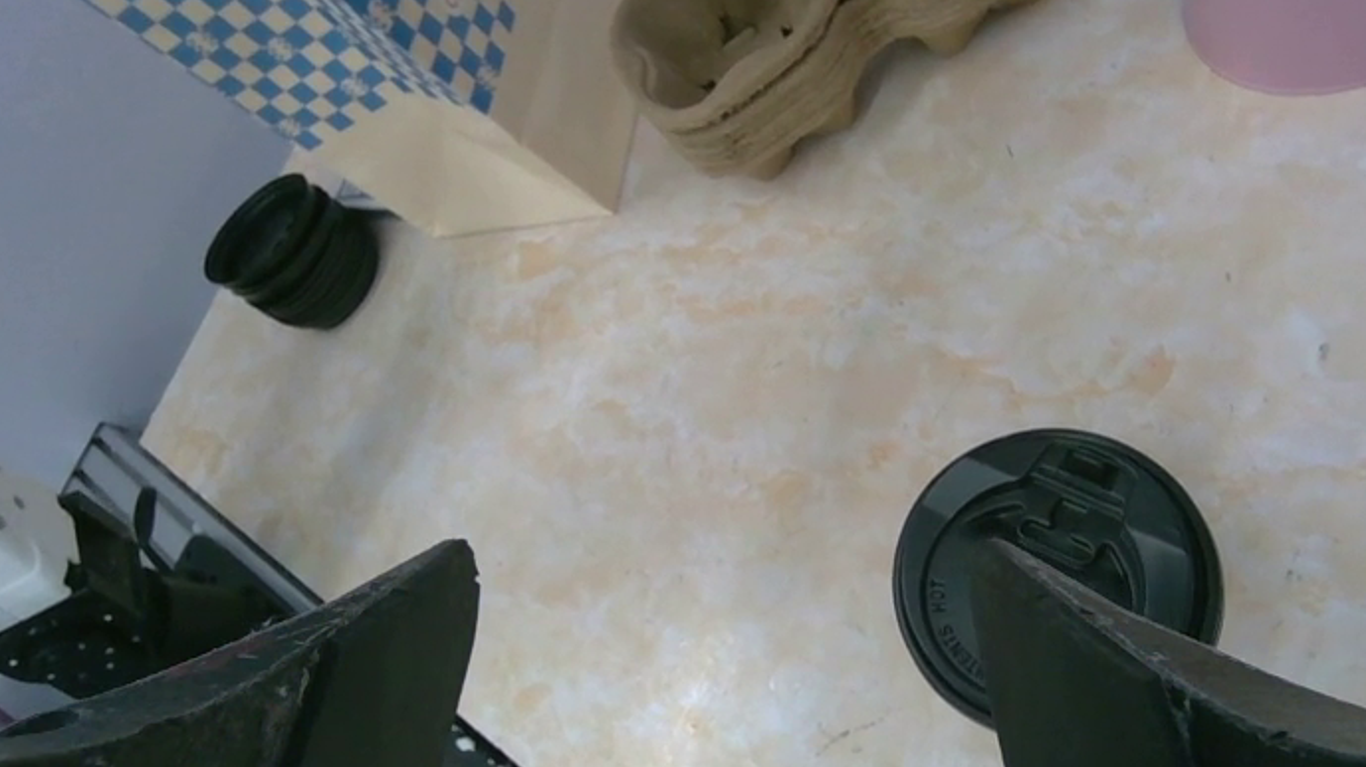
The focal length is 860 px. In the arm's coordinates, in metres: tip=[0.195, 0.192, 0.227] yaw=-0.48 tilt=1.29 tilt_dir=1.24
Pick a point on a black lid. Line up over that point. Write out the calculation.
Black lid: at (1063, 492)
Going straight down, the gripper lands at: (927, 653)
Offset right in the image ≈ 0.045 m
Offset up in the image ≈ 0.039 m
Image right, in the arm's axes = (cos(yaw), sin(yaw)) = (cos(-0.48), sin(-0.48)) = (0.887, -0.462)
Image up, in the arm's axes = (-sin(yaw), cos(yaw)) = (0.462, 0.887)
Move = offset right × image right + offset up × image up = 0.045 × (0.887, -0.462) + 0.039 × (0.462, 0.887) = (0.058, 0.014) m
Goal = tip + move = (0.195, 0.192) + (0.058, 0.014) = (0.253, 0.206) m
Distance to move = √(0.058² + 0.014²) = 0.060 m
Lined up already (within 0.02 m)? 0.060 ≥ 0.02, so no
